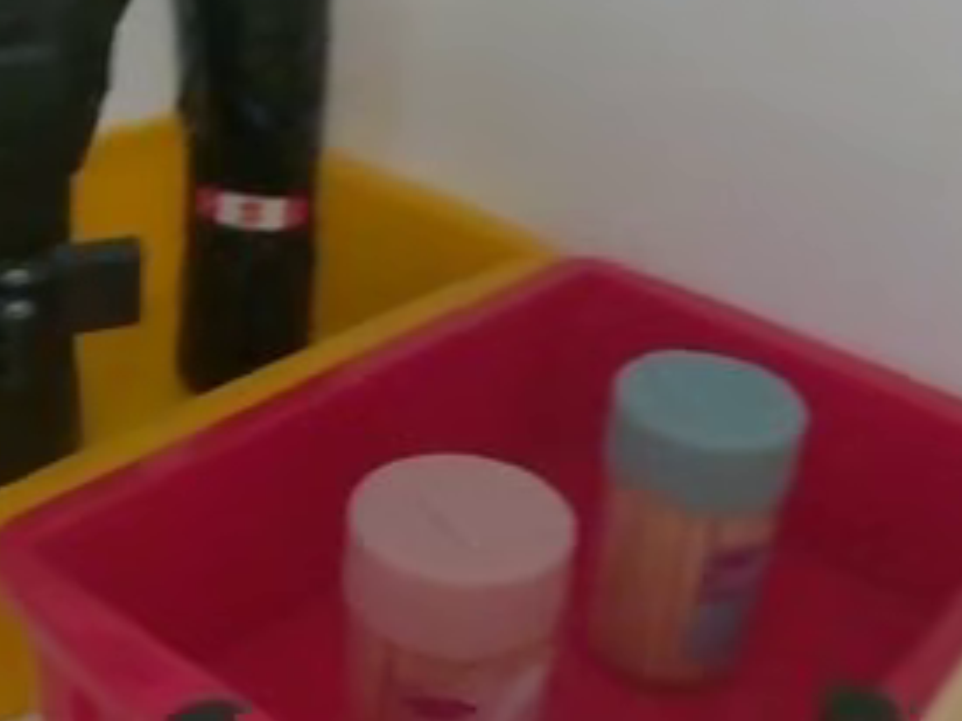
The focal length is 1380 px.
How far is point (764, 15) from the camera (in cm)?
40.5
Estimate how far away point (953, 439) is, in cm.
38.9
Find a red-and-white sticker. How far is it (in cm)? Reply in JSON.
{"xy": [232, 208], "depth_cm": 43.7}
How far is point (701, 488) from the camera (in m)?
0.34
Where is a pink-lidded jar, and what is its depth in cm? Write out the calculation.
Position in the image: (456, 540)
Edge pixels: (351, 626), (551, 662)
Size in pixels = √((551 - 351)² + (662 - 626)²) = 203 px
Actual size ≈ 4.4 cm
Distance = focal length × actual size / size in pixels = 1380 × 4.4 / 203 = 29.9 cm
